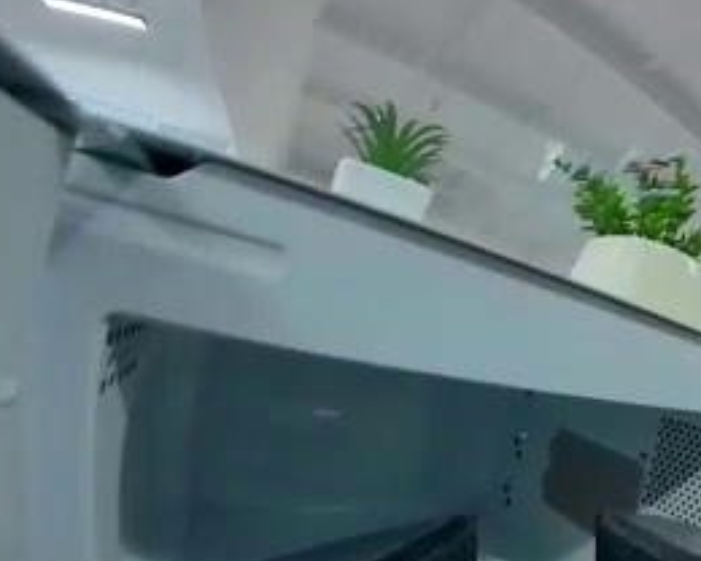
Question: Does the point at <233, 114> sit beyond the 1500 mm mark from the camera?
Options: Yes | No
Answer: Yes

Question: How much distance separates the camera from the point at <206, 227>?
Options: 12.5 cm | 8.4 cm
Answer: 8.4 cm

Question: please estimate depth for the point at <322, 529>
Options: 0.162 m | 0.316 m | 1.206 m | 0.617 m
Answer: 0.316 m

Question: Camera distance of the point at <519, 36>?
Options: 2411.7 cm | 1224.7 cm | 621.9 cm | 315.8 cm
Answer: 315.8 cm

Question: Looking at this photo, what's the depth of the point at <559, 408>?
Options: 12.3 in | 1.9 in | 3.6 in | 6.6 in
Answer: 12.3 in

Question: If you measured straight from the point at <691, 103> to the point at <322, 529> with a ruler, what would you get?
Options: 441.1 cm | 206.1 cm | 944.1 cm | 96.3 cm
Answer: 441.1 cm

